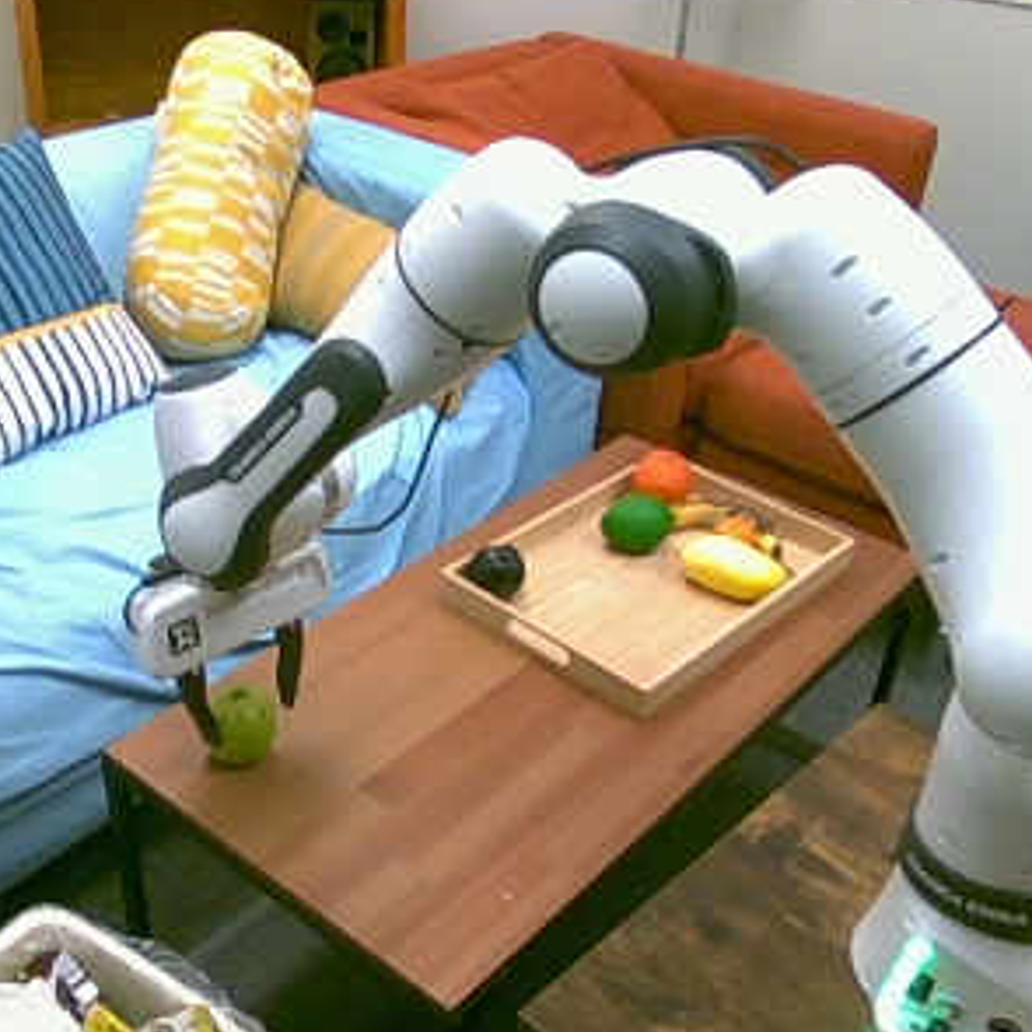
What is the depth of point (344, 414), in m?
0.96
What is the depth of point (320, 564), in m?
1.28
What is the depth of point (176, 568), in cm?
120.5
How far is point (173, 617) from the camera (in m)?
1.20
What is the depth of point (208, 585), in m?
1.22
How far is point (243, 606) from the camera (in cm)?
124.8
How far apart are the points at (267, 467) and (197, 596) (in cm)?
23.7
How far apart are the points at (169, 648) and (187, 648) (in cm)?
1.8
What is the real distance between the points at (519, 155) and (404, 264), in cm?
10.7
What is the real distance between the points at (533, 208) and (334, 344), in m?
0.17
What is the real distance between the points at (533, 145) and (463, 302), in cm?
10.8
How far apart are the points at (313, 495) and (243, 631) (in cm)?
20.8
